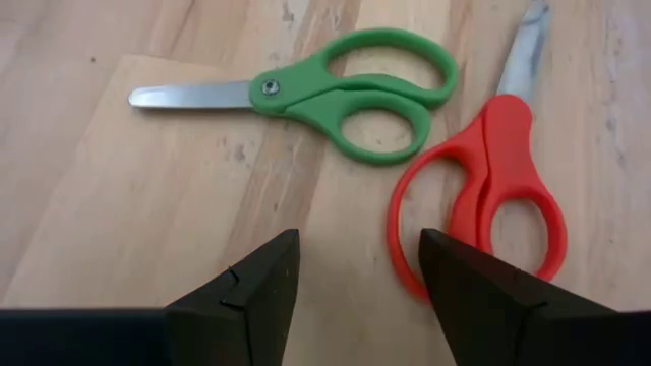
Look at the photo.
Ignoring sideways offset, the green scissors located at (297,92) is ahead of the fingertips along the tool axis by 2.3 centimetres.
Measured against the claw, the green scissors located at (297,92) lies left.
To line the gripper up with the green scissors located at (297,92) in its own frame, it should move 2.1 centimetres to the left and 4.6 centimetres up.
